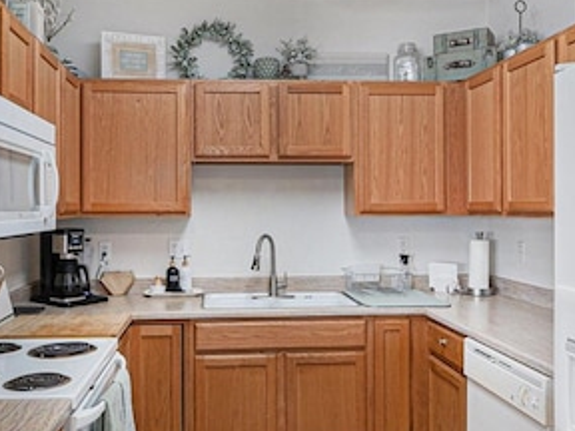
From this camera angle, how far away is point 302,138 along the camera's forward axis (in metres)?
3.30

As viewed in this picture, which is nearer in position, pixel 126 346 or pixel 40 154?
pixel 40 154

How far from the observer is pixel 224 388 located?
2.93 meters

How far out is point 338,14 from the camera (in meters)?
3.64

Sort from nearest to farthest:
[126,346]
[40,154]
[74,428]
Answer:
[74,428] → [40,154] → [126,346]

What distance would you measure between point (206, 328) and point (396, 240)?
139 centimetres

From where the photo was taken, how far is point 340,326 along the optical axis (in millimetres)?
3001

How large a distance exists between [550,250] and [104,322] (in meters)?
2.19

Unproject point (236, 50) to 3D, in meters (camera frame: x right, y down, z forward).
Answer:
(-0.31, -0.98, 3.46)

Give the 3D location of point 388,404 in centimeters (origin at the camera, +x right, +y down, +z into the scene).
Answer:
(50, 96, 305)

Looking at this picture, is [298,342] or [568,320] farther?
[298,342]

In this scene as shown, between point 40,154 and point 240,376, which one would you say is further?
point 240,376

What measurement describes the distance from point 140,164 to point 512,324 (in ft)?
6.63

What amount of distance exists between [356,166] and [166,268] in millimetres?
1282

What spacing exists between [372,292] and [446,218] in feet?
2.33

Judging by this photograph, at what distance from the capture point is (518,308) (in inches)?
121

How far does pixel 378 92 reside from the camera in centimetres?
336

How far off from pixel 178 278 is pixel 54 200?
4.02ft

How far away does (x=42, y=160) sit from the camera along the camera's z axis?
86.0 inches

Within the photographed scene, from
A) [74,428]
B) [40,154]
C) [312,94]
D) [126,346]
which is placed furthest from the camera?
[312,94]

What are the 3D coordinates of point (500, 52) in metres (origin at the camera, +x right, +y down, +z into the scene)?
(1.16, -0.90, 3.32)

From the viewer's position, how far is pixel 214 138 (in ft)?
10.7

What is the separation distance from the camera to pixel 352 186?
11.3 ft
